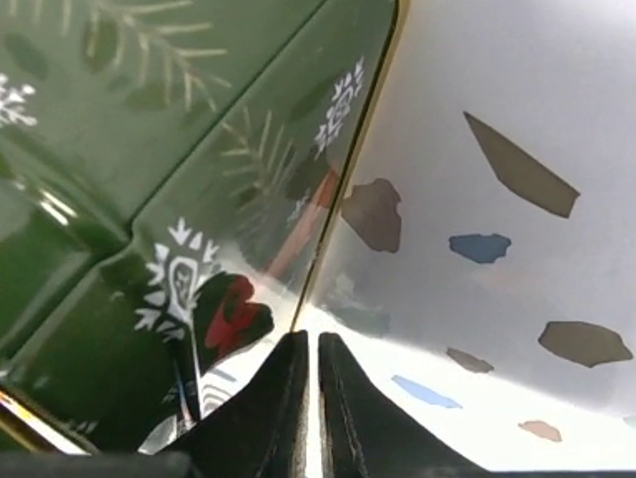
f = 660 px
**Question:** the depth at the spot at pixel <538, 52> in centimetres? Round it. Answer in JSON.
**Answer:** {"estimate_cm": 7}

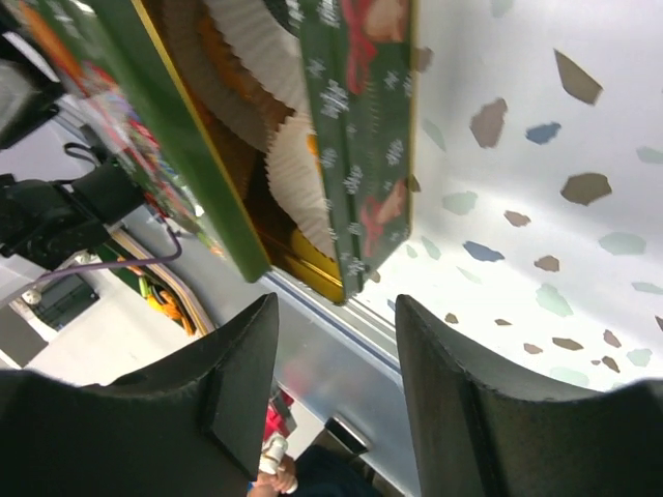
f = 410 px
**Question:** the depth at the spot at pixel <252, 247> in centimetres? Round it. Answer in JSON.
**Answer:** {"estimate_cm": 20}

